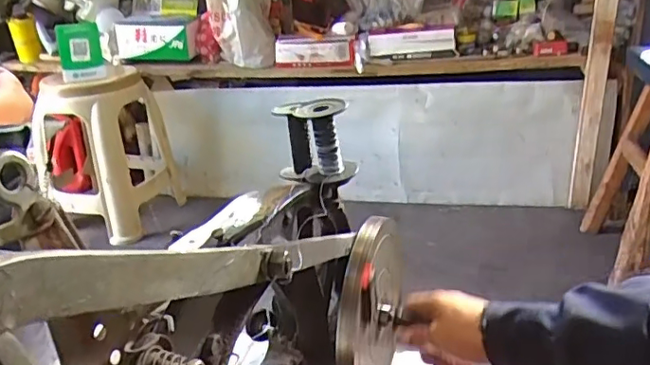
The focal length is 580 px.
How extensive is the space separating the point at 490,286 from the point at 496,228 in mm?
271

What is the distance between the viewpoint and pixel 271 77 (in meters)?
1.648

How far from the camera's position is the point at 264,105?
1615mm

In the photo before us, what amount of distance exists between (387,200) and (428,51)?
0.539m

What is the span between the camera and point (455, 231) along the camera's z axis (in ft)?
5.341

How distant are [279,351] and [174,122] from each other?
1.270m

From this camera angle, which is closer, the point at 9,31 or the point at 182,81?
the point at 9,31

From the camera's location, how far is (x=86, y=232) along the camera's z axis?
1.597 metres

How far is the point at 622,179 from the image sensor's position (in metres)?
1.355

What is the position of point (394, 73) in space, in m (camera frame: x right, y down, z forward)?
(0.190, -0.298, 1.580)

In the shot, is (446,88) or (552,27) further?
(446,88)

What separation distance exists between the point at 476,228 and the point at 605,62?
0.565 m

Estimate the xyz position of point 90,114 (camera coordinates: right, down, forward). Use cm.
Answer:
(-59.0, -17.2, 142.4)

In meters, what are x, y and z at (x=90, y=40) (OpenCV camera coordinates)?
(-0.564, -0.342, 1.360)

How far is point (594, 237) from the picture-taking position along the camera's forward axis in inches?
58.50

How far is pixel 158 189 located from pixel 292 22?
664 mm

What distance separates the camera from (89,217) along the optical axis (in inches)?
61.84

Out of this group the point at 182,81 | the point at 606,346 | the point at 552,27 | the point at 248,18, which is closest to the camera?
the point at 606,346

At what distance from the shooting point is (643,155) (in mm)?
1271

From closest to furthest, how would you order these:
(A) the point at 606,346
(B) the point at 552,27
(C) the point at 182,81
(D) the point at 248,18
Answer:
(A) the point at 606,346
(B) the point at 552,27
(D) the point at 248,18
(C) the point at 182,81

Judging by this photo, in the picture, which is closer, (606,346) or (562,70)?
(606,346)

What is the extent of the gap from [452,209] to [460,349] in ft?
4.145

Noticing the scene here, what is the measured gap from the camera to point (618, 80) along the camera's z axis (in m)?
1.323
